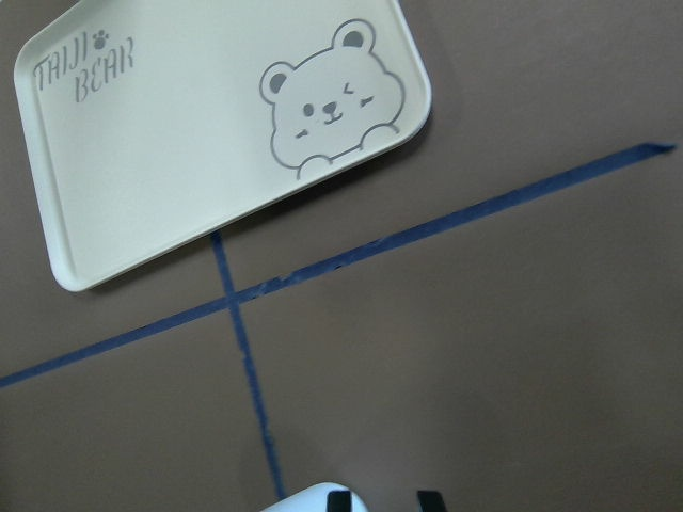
camera to the point at column 115, row 177 distance pls
Report lengths in meters. -> ~0.45 meters
When you look at this picture and think about how far things are from the camera, which would you say is nearer, the point at column 425, row 95 or the point at column 239, row 324? -> The point at column 425, row 95
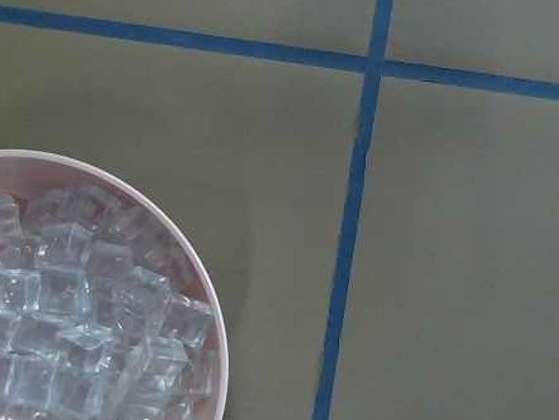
camera to the point at column 524, row 308 distance pls
Report lengths in meters. -> ~0.36 meters
When you look at this picture and think about how far things are from the camera, which would you say is nearer, the point at column 382, row 35 or the point at column 83, row 309? -> The point at column 83, row 309
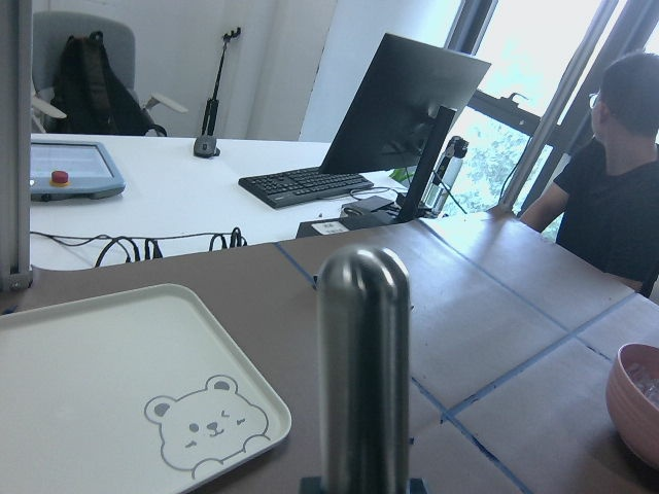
camera to the point at column 139, row 310 distance pls
Report lengths in meters. -> ~0.58 meters
When you look at this picture and think about how far things are from the camera, which would you say is nearer, the point at column 407, row 241 or the point at column 497, row 440? -> The point at column 497, row 440
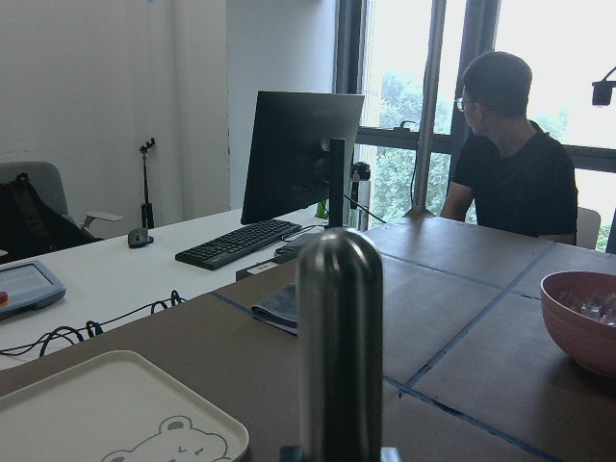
camera to the point at column 387, row 347 distance pls
Report lengths in meters. -> ~0.65 meters
When you look at this picture and think about how far things are from the camera, which would you say is nearer, the point at column 13, row 193 or the point at column 337, row 206? -> The point at column 337, row 206
